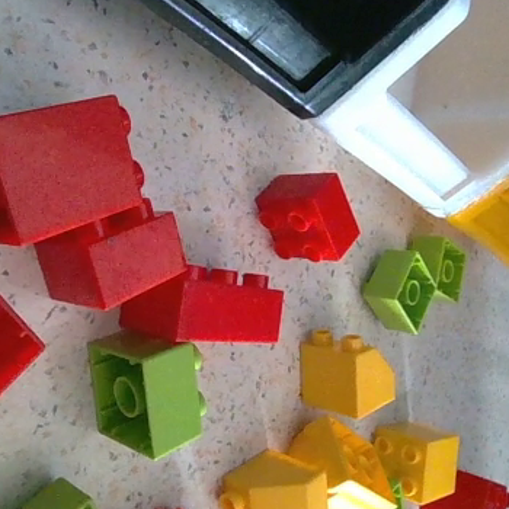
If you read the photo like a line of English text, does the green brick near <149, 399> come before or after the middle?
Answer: before
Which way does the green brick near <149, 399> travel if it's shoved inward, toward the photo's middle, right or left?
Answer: right
